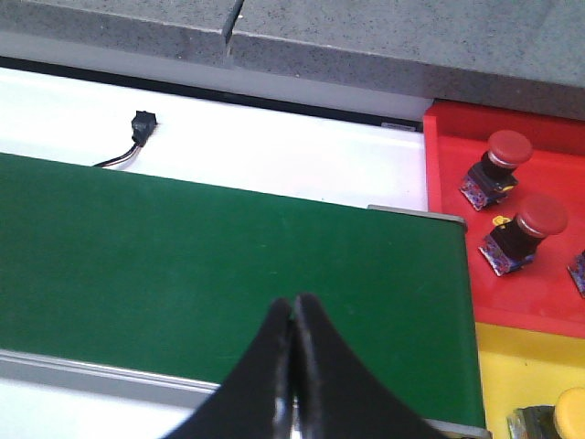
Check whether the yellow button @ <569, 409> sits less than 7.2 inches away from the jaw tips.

No.

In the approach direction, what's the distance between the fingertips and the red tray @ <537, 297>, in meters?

Roughly 0.243 meters.

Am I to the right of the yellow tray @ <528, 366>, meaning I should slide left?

No.

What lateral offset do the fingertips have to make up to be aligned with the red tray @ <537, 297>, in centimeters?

Right by 20.8 centimeters.

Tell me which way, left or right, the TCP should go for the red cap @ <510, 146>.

Right.

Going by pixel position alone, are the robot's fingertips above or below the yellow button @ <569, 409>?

Above.

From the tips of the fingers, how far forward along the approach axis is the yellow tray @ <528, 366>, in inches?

Roughly 7.6 inches.

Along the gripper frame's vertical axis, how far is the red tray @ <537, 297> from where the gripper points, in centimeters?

Down by 13.8 centimeters.

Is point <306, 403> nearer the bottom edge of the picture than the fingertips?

Yes.

